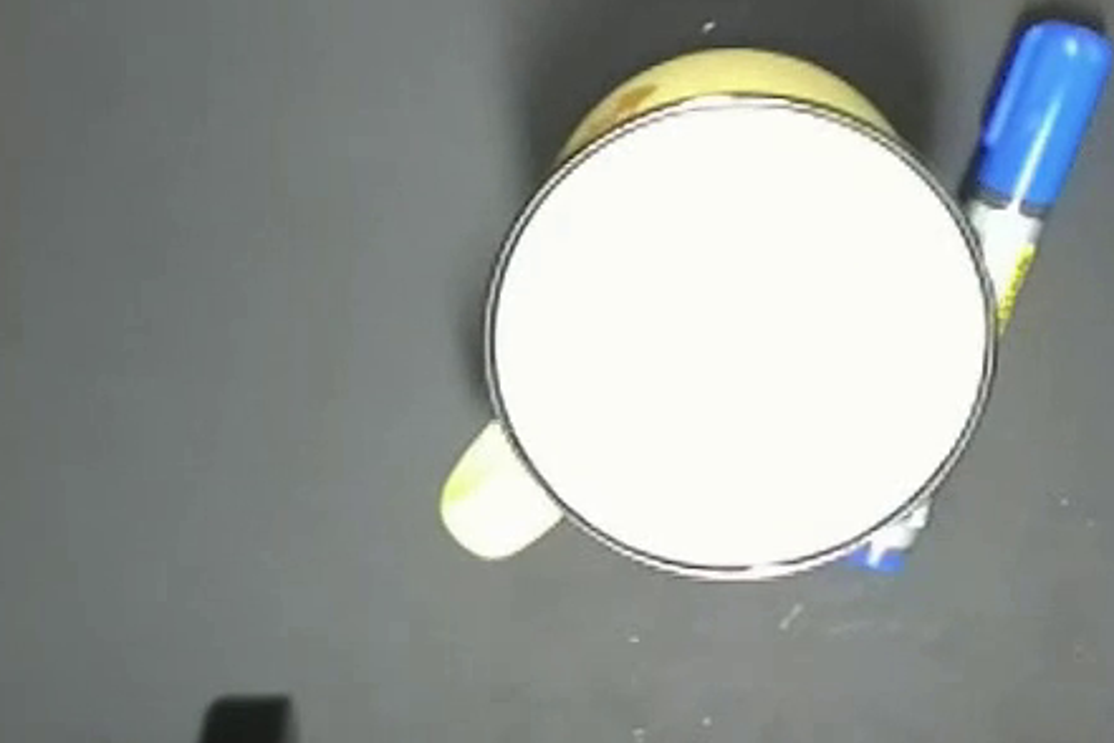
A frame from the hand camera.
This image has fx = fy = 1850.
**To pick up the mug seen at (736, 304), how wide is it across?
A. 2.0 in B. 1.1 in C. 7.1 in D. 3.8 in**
D

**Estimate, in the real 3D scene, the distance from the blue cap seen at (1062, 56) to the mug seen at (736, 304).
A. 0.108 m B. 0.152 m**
A

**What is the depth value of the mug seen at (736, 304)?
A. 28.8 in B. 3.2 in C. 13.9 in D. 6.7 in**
C

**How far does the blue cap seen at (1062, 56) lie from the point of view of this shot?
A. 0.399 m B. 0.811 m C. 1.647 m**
A

